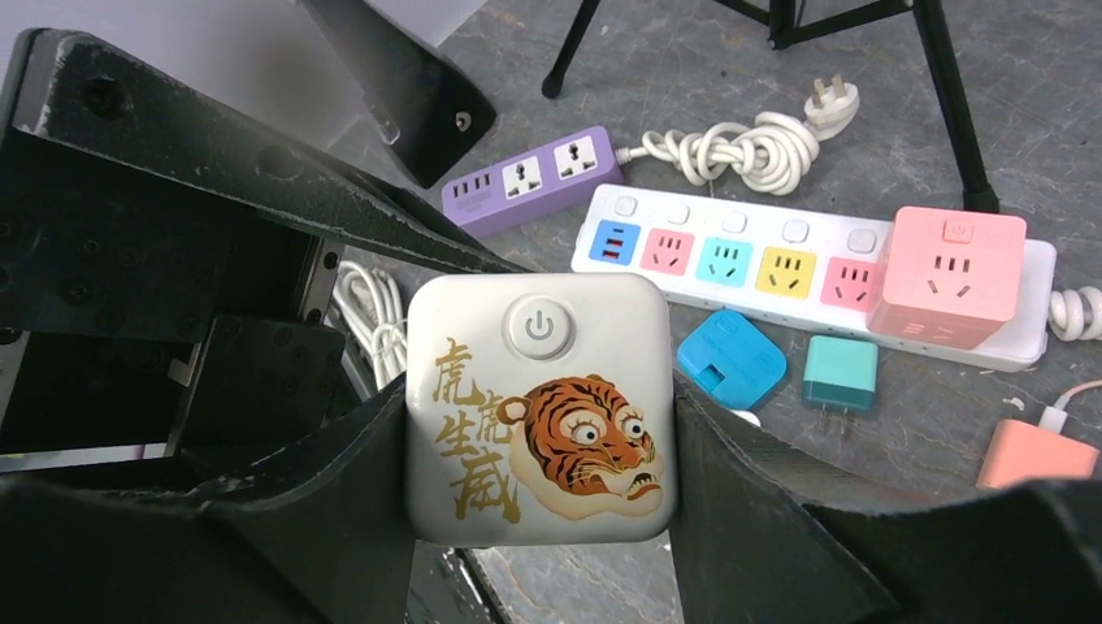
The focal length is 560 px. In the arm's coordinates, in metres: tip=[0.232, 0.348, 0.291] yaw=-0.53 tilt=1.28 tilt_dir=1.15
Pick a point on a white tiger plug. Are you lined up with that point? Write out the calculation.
White tiger plug: at (539, 404)
Where the gripper would land if lowered vertically: (543, 378)
Error right in the image: about 0.012 m
Error up in the image: about -0.015 m
Image right, in the arm's axes = (cos(yaw), sin(yaw)) = (cos(-0.53), sin(-0.53)) = (0.863, -0.506)
Image up, in the arm's axes = (-sin(yaw), cos(yaw)) = (0.506, 0.863)
Move = error right * image right + error up * image up = 0.012 * (0.863, -0.506) + (-0.015) * (0.506, 0.863) = (0.003, -0.019) m
Goal = tip + move = (0.232, 0.348) + (0.003, -0.019) = (0.235, 0.329) m
Length of the move = sqrt(0.003^2 + (-0.019)^2) = 0.019 m
Lined up (within 0.02 m)? 0.019 < 0.02, so yes
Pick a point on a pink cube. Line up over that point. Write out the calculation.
Pink cube: at (955, 273)
Where the gripper would land if lowered vertically: (543, 378)
Error right in the image: about 0.161 m
Error up in the image: about 0.086 m
Image right, in the arm's axes = (cos(yaw), sin(yaw)) = (cos(-0.53), sin(-0.53)) = (0.863, -0.506)
Image up, in the arm's axes = (-sin(yaw), cos(yaw)) = (0.506, 0.863)
Move = error right * image right + error up * image up = 0.161 * (0.863, -0.506) + 0.086 * (0.506, 0.863) = (0.182, -0.007) m
Goal = tip + move = (0.232, 0.348) + (0.182, -0.007) = (0.414, 0.341) m
Length of the move = sqrt(0.182^2 + (-0.007)^2) = 0.182 m
Lined up before moving (within 0.02 m)? 0.182 >= 0.02, so no
